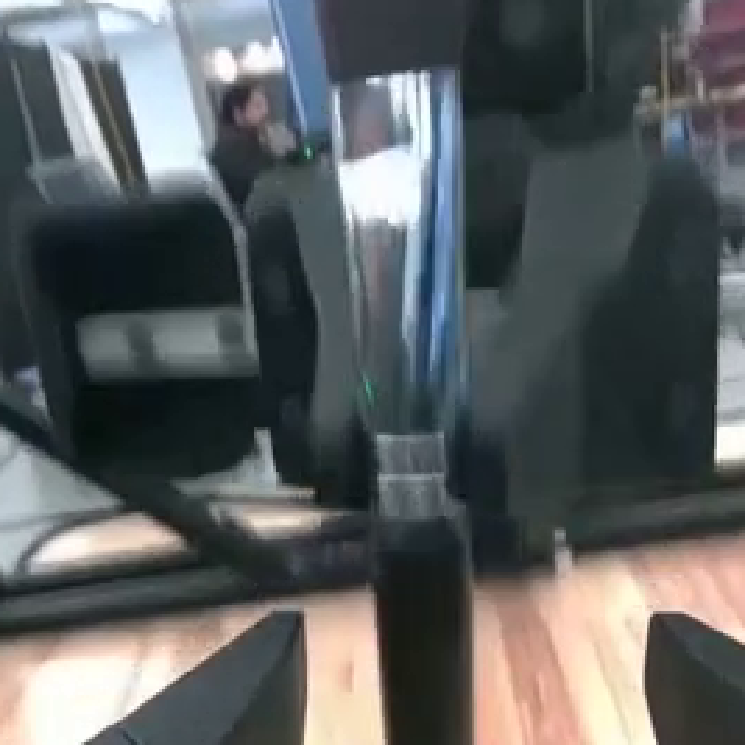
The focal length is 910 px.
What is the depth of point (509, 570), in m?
0.60
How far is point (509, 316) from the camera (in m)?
0.12
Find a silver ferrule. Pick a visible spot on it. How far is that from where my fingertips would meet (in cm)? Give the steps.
Where the fingertips would meet: pixel (477, 641), depth ≈ 10.9 cm
Silver ferrule: pixel (422, 152), depth ≈ 8.7 cm
Forward = object depth − fingertip depth = 8.7 − 10.9 = -2.2 cm
Right of the fingertips ≈ -0.7 cm
Down from the fingertips ≈ -5.1 cm
Total distance = √(forward² + right² + down²) = √((-2.2)² + (-0.7)² + (-5.1)²) = 5.6 cm
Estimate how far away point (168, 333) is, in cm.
18.6
